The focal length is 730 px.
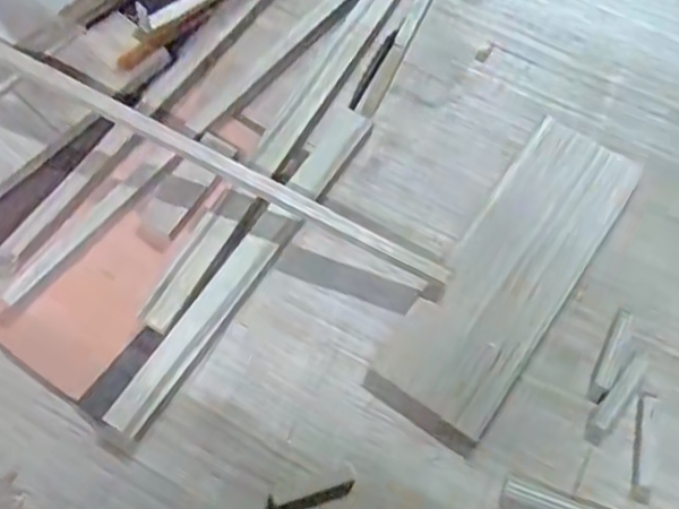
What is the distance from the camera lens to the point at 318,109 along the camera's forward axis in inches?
26.60

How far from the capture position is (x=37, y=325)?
0.607 m

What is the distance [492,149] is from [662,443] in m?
0.290

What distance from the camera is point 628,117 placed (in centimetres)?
67.9

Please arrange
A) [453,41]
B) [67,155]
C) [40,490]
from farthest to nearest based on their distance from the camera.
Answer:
[453,41]
[67,155]
[40,490]

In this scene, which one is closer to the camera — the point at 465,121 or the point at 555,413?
the point at 555,413

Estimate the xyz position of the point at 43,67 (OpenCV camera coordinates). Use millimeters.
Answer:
(-267, -169, 667)

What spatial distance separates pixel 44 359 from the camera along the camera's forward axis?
1.962 feet

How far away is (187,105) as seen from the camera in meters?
0.678

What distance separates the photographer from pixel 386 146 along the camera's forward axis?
2.216 feet

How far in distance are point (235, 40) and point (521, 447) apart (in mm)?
453

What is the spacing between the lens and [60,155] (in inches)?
25.62

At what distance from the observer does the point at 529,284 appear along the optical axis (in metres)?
0.609

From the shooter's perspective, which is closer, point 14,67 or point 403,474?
point 403,474

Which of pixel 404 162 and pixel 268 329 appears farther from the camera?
pixel 404 162

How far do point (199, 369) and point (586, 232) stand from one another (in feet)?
1.131

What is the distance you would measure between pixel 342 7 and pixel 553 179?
264 millimetres

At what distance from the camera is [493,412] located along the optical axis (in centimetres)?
57.8

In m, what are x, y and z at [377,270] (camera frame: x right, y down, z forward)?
(0.032, 0.014, 0.617)

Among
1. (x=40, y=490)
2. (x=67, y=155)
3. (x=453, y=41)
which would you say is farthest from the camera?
(x=453, y=41)

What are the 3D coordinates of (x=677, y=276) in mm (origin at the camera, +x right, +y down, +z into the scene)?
(291, 19, 629)

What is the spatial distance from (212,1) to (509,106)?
30.1 cm

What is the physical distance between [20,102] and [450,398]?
461mm
